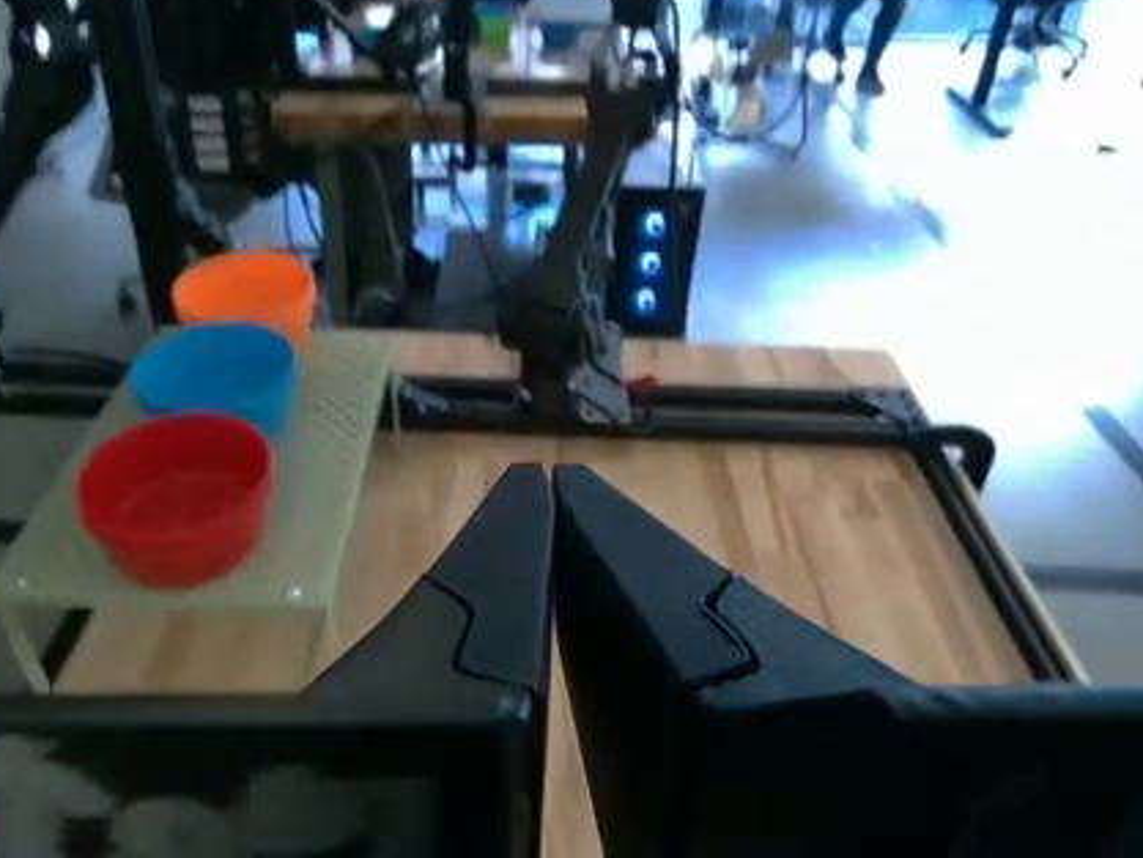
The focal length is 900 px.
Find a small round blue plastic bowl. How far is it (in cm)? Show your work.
Location: (217, 365)
Opposite edges: (137, 357), (294, 387)
Size in pixels = √((294 - 137)² + (387 - 357)²) = 160 px
True size ≈ 12.1 cm
Distance from the camera = focal length · true size / size in pixels = 900 · 12.1 / 160 = 68.1 cm
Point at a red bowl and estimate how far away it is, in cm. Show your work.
Location: (179, 475)
Opposite edges: (78, 500), (267, 500)
Size in pixels = 267 - 78 = 189 px
True size ≈ 12.1 cm
Distance from the camera = focal length · true size / size in pixels = 900 · 12.1 / 189 = 57.6 cm
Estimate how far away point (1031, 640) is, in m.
0.675
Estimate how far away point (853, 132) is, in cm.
428.4
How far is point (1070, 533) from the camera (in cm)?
197.4
